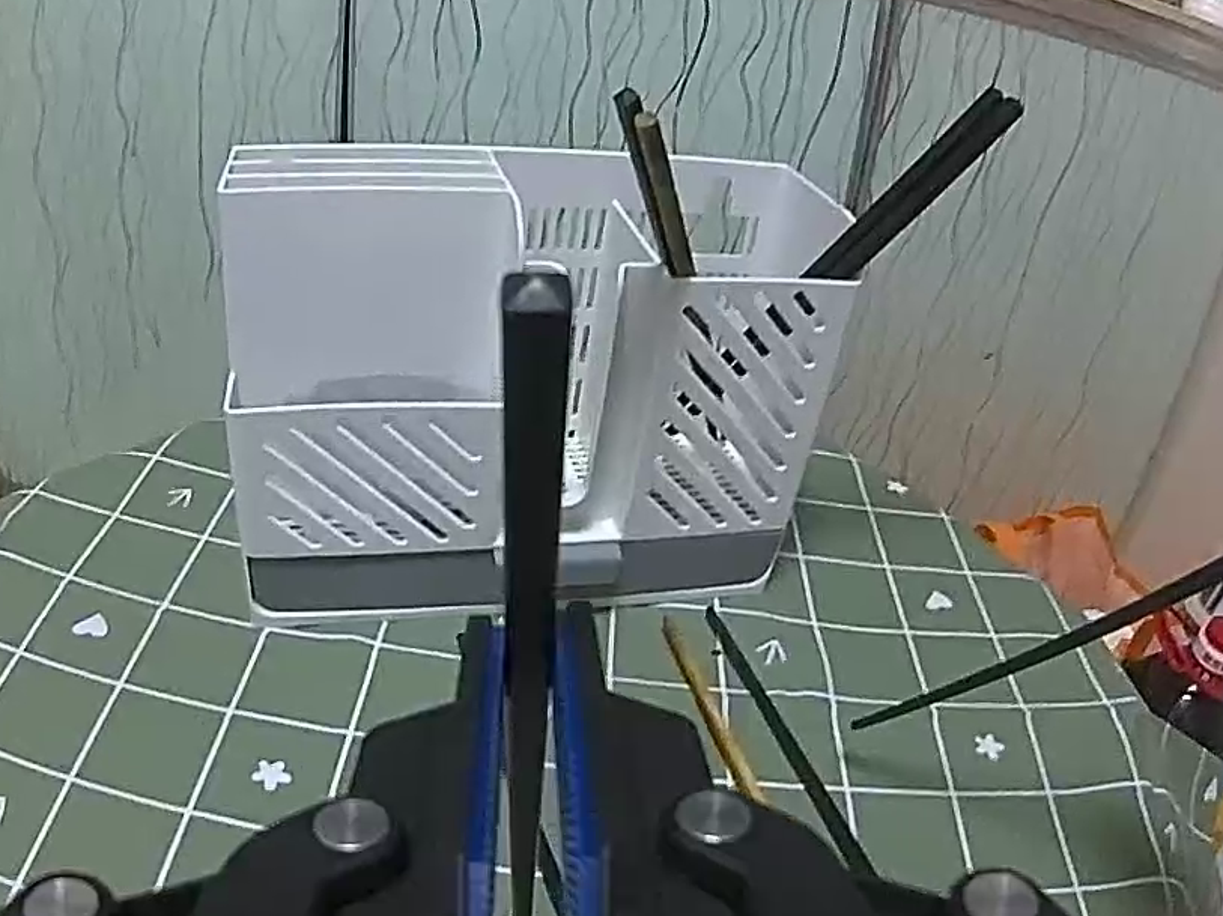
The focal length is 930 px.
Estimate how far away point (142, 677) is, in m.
0.342
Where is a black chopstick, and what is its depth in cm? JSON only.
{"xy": [798, 754], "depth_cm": 33.7}
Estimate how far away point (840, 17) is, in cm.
68.0
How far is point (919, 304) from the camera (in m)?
0.788
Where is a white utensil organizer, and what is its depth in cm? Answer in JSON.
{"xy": [363, 259], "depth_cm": 32.2}
